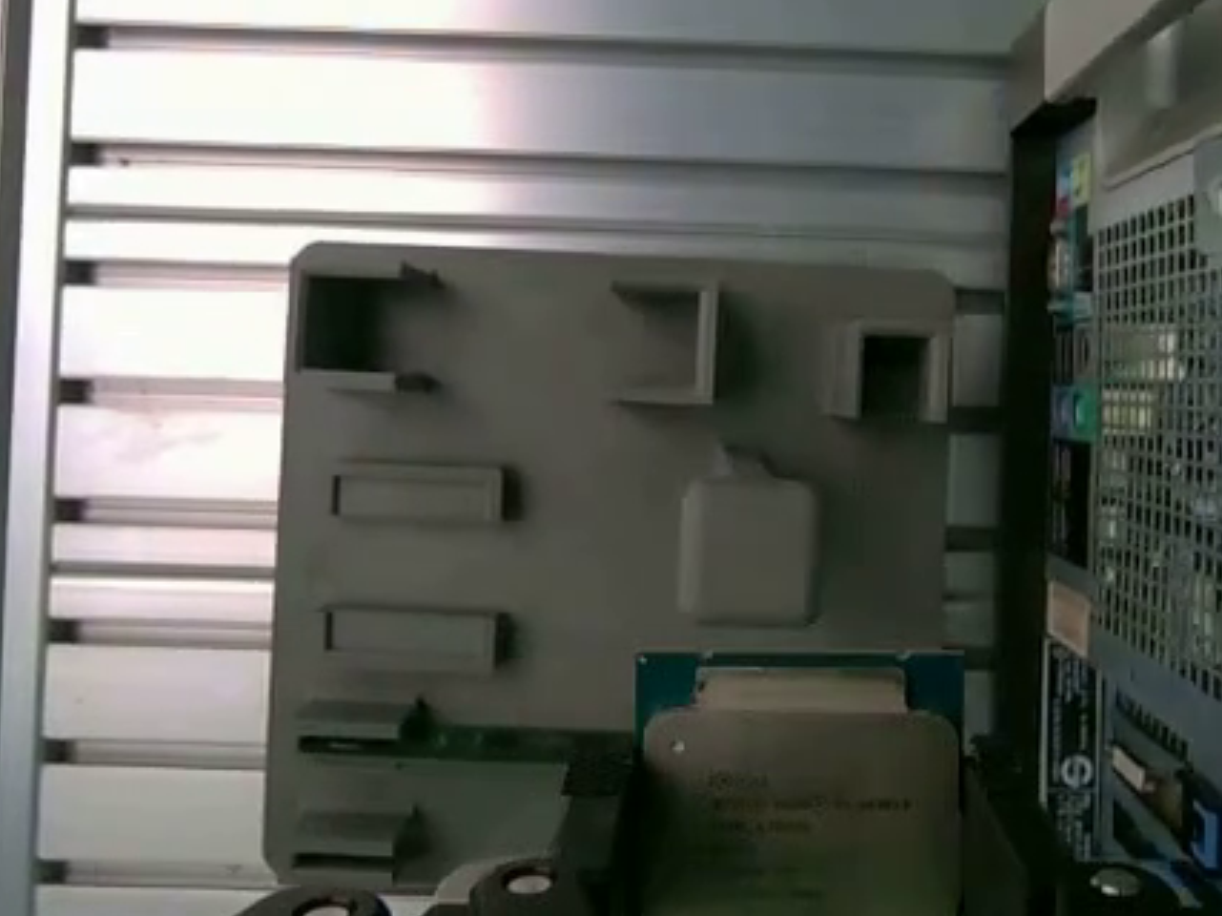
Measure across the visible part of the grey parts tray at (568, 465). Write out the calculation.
Physical span ≈ 21.7 cm
Opposite edges: (279, 560), (942, 592)
Apparent span = √((942 − 279)² + (592 − 560)²) = 664 px
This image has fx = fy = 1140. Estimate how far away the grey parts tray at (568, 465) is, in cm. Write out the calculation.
Depth = focal length × physical span ÷ apparent span = 1140 × 21.7 ÷ 664 = 37.3 cm
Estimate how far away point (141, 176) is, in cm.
38.0
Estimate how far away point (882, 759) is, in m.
0.151
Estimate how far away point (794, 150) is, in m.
0.382
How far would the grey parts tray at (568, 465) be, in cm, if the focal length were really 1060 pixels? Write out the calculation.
Depth = focal length × physical span ÷ apparent span = 1060 × 21.7 ÷ 664 = 34.6 cm
